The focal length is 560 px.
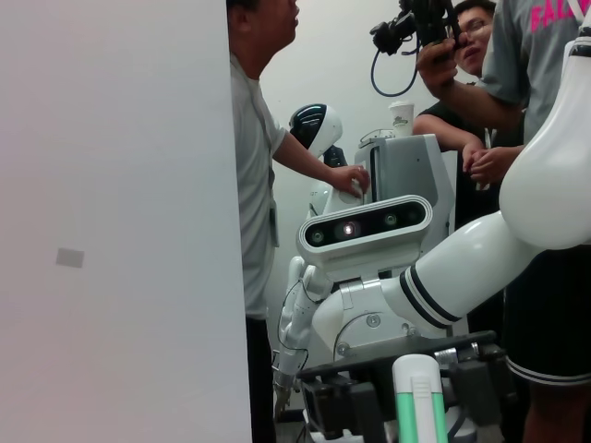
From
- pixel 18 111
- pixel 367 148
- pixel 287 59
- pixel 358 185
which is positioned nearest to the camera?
pixel 18 111

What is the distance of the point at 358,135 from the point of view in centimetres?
258.2

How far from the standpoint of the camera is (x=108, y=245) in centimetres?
68.4

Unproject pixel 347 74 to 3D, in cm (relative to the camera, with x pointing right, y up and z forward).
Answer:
(26.5, 68.4, 257.2)

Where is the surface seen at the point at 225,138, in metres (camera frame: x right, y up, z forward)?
(-0.079, 0.106, 0.697)

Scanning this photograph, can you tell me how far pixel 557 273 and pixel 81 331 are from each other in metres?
0.901

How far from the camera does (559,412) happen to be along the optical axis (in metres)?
1.157

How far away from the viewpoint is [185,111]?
68.9 cm

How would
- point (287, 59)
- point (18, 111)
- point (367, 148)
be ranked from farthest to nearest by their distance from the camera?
1. point (287, 59)
2. point (367, 148)
3. point (18, 111)

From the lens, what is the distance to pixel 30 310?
2.222 feet

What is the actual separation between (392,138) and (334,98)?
28.42 inches

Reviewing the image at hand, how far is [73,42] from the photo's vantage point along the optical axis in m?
0.676

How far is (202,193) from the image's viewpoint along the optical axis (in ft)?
2.278

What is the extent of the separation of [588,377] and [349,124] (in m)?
1.668

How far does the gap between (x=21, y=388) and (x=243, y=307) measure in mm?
279

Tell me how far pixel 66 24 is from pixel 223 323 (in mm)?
407

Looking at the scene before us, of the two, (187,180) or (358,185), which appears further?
(358,185)

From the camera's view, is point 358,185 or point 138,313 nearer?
point 138,313

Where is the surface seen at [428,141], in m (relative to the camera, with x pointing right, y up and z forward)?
(0.475, 0.282, 1.924)

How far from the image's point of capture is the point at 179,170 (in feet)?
2.264

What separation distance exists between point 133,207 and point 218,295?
0.150 metres

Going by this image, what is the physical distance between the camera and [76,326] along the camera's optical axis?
68.3 cm

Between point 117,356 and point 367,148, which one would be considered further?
point 367,148
